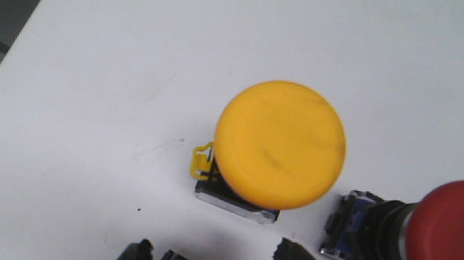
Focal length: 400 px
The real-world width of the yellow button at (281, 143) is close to 1.5 inches.
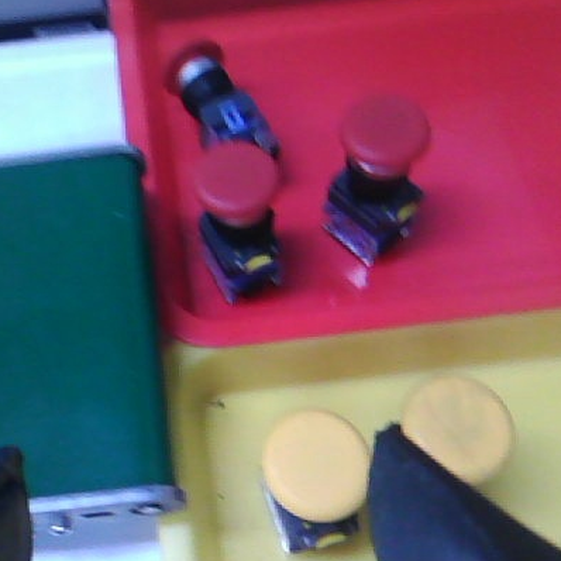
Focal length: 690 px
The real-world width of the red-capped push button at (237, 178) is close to 1.4 inches.
